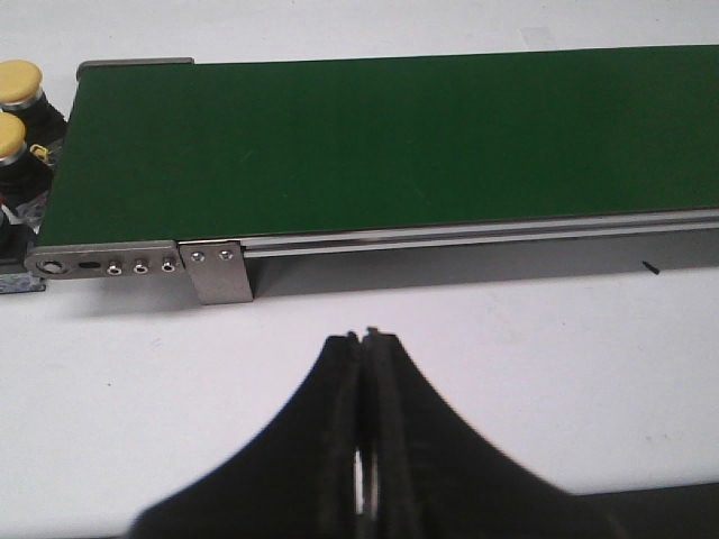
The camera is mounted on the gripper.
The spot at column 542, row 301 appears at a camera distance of 37 cm.
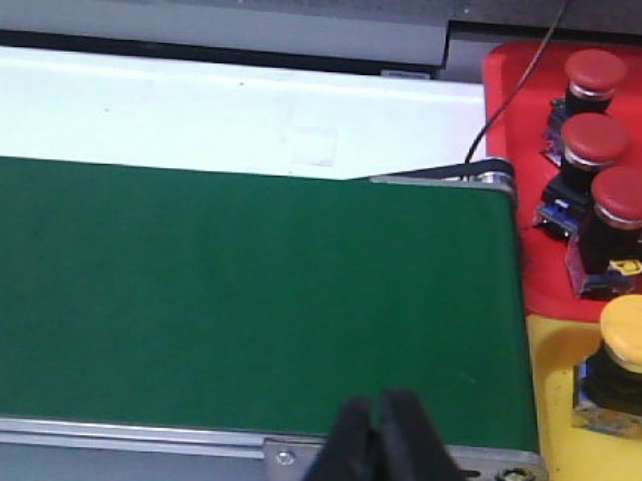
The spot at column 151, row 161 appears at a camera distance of 50 cm.
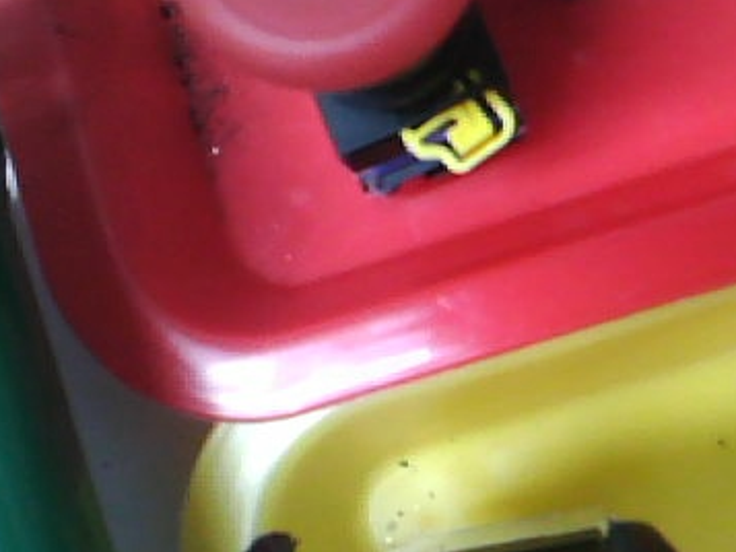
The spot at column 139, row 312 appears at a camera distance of 17 cm.
